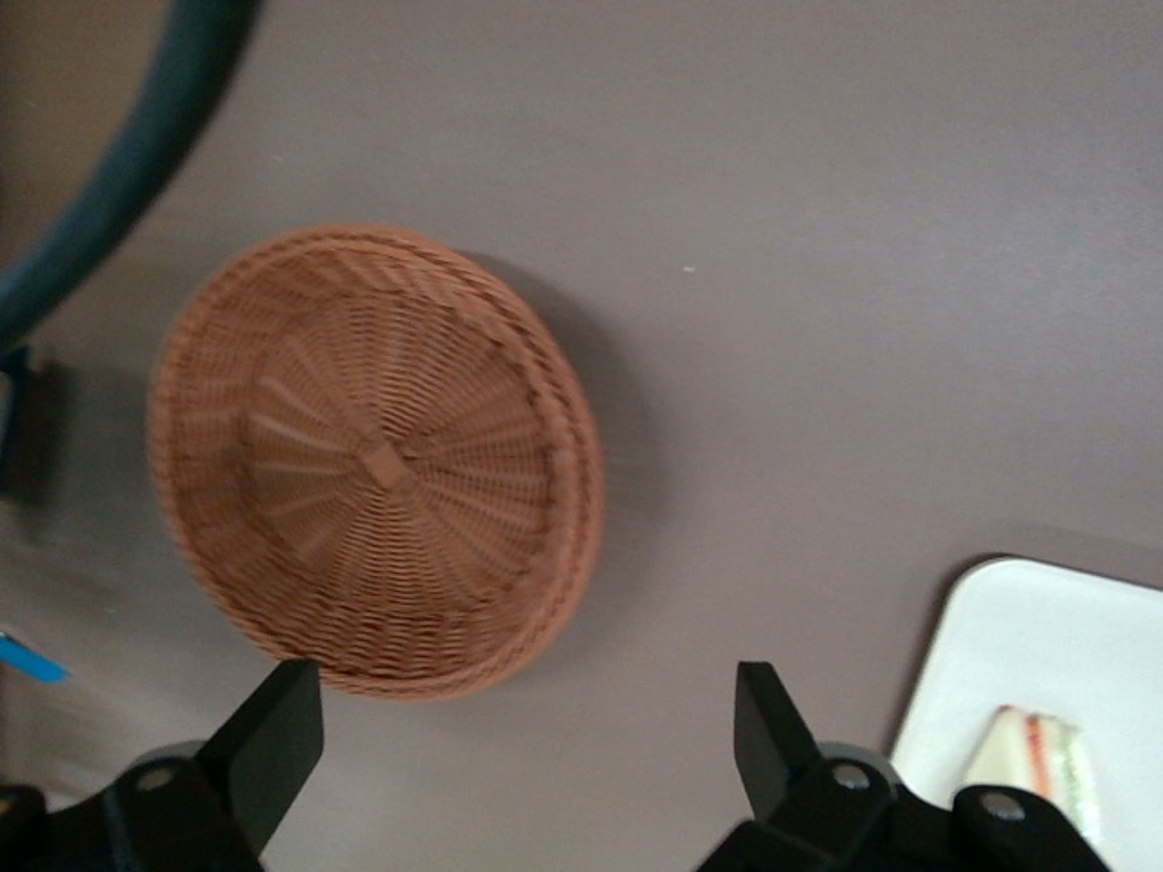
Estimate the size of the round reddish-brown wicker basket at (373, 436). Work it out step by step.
Physical size ≈ 28.7 cm
Edge pixels: (241, 259), (514, 668)
Size in pixels = √((514 - 241)² + (668 - 259)²) = 492 px
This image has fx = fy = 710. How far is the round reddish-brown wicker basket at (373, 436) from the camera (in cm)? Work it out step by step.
Depth = focal length × physical size / size in pixels = 710 × 28.7 / 492 = 41.4 cm
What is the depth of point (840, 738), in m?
0.45
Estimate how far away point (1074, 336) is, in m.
0.37
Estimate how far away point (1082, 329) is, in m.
0.37
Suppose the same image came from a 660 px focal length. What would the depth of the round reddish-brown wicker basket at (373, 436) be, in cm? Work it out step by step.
Depth = focal length × physical size / size in pixels = 660 × 28.7 / 492 = 38.5 cm
